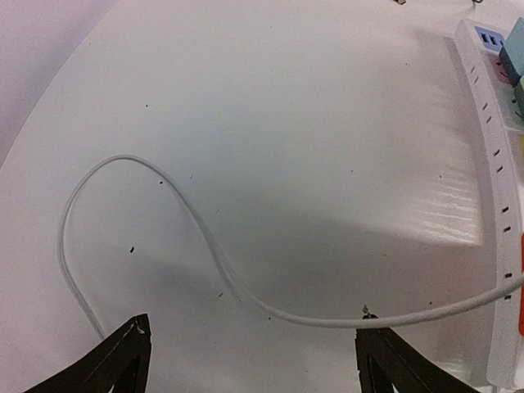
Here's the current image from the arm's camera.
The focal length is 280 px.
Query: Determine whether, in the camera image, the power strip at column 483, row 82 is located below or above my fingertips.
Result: Above.
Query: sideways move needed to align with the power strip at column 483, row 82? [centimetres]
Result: 17.7 cm right.
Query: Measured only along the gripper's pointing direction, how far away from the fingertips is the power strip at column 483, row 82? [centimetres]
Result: ~11.3 cm.
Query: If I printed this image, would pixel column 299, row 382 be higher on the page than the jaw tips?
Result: No.
